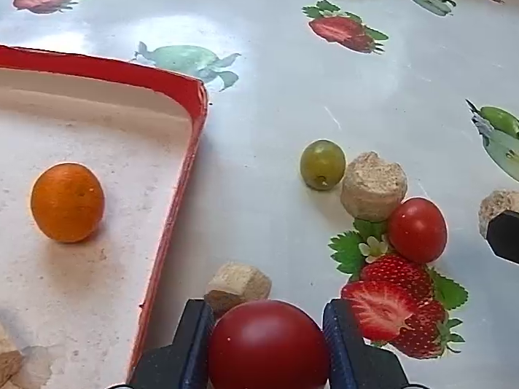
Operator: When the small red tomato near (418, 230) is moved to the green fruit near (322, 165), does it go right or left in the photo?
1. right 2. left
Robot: 2. left
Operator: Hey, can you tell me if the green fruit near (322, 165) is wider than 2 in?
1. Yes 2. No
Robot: 2. No
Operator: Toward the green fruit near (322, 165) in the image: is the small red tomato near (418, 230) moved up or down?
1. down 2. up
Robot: 2. up
